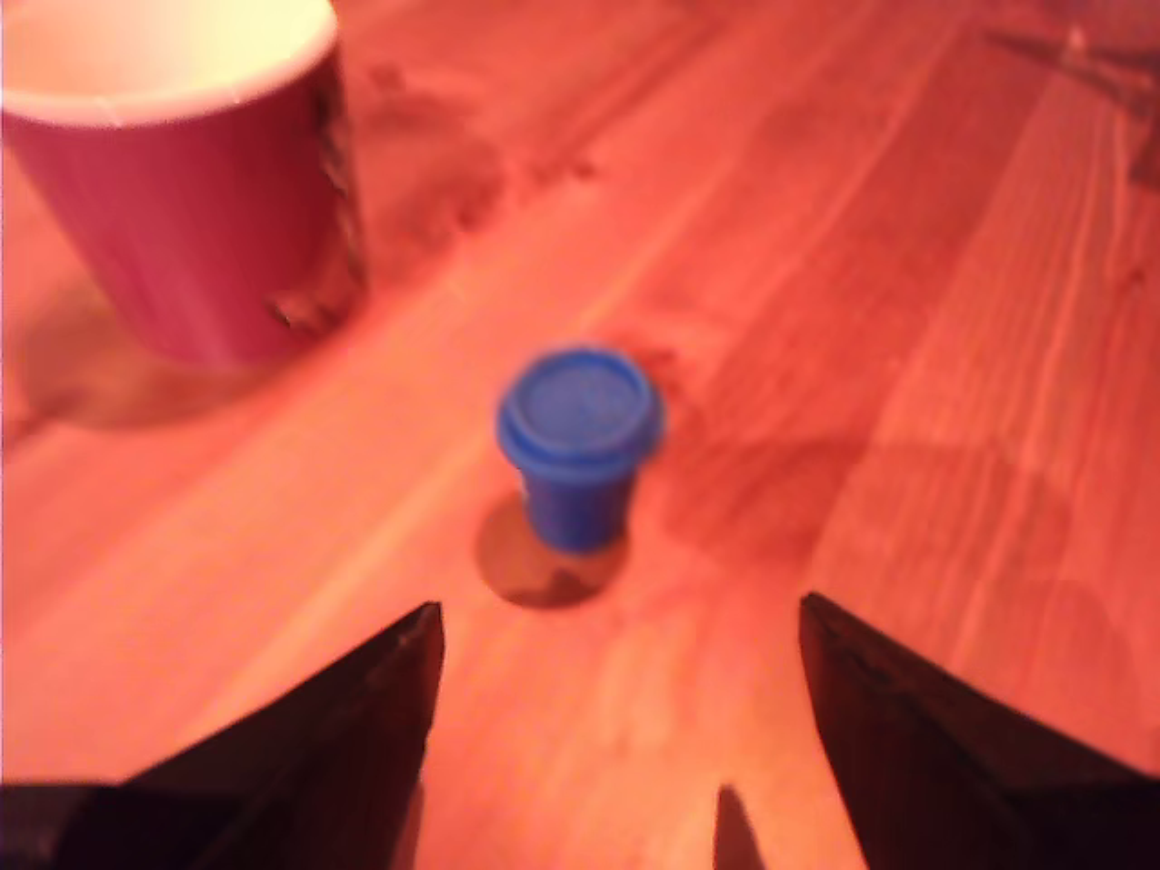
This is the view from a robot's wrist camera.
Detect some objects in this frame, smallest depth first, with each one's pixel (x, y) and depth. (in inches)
1. small blue cup: [579, 425], 6.5 in
2. pink paper cup: [194, 153], 6.9 in

